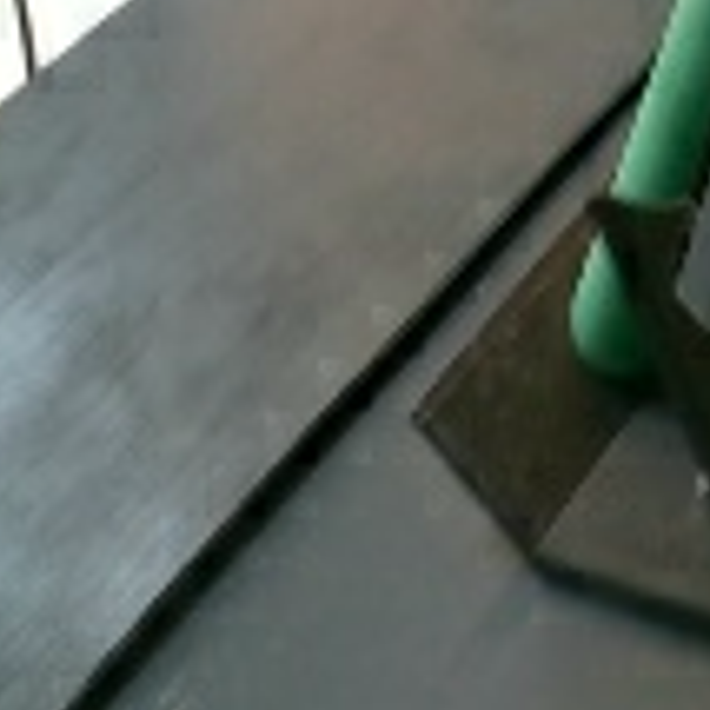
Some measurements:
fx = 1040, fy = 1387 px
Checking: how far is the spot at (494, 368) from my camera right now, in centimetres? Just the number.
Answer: 26.6
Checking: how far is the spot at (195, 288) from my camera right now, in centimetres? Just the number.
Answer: 41.6
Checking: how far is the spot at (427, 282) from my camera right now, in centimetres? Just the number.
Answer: 41.0
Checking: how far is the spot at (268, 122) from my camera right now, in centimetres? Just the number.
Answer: 45.3
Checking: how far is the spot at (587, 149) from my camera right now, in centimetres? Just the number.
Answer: 44.1
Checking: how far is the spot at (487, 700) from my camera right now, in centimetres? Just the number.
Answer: 23.5
